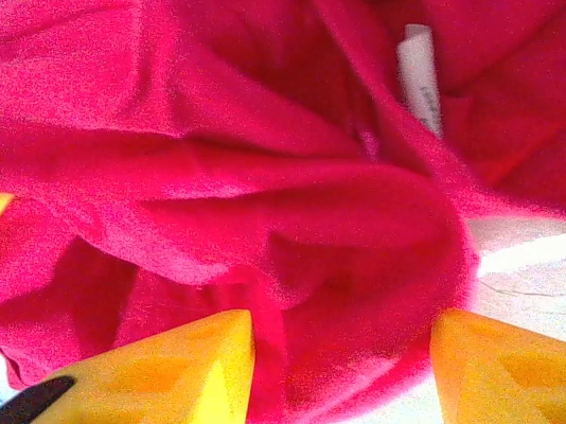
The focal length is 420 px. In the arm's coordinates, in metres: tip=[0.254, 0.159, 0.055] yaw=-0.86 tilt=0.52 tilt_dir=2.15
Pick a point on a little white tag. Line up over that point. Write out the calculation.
Little white tag: at (419, 75)
Where the gripper would land: (358, 307)
Offset right in the image ≈ 0.004 m
Offset up in the image ≈ 0.052 m
Image right, in the arm's axes = (cos(yaw), sin(yaw)) = (cos(-0.86), sin(-0.86)) = (0.652, -0.758)
Image up, in the arm's axes = (-sin(yaw), cos(yaw)) = (0.758, 0.652)
Move = offset right × image right + offset up × image up = 0.004 × (0.652, -0.758) + 0.052 × (0.758, 0.652) = (0.042, 0.031) m
Goal = tip + move = (0.254, 0.159) + (0.042, 0.031) = (0.296, 0.190) m
Length of the move = √(0.042² + 0.031²) = 0.052 m
Lined up already (within 0.02 m)? 0.052 ≥ 0.02, so no
